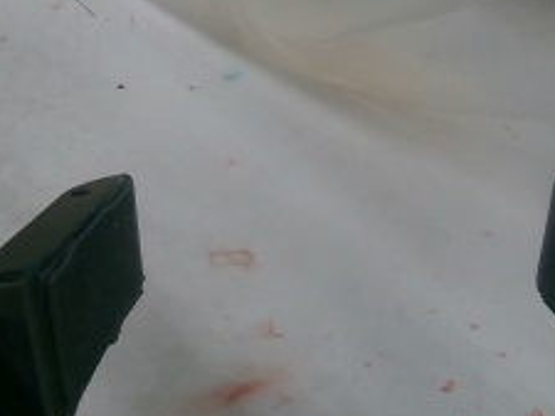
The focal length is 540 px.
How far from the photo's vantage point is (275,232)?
18.5 cm

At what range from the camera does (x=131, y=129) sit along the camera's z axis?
0.21 meters

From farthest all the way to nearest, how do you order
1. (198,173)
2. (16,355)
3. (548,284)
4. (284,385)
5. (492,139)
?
1. (492,139)
2. (198,173)
3. (284,385)
4. (548,284)
5. (16,355)

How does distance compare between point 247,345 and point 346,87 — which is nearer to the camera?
point 247,345

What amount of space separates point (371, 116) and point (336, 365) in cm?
12.8

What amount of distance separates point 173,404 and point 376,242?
89 millimetres

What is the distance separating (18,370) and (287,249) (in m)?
0.12

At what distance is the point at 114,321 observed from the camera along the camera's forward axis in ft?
0.30

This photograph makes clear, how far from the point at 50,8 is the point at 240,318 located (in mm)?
188

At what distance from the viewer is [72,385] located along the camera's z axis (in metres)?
0.07

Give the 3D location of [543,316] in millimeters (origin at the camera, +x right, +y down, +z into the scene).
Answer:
(91, 37, 181)

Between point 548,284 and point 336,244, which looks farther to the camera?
point 336,244

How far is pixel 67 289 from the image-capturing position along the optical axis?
0.243ft

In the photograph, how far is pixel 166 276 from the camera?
165 millimetres

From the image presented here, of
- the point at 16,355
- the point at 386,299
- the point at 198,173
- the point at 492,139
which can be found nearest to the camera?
the point at 16,355

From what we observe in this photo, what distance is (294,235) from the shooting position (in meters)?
0.19

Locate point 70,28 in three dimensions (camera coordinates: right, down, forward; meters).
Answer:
(-0.096, -0.084, 0.249)

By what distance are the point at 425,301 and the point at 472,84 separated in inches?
4.71

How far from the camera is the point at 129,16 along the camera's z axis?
0.872 feet

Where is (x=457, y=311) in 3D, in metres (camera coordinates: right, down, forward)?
(0.060, 0.034, 0.176)

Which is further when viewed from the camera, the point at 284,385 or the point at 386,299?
the point at 386,299

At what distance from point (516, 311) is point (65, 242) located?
156 mm

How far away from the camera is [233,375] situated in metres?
0.15
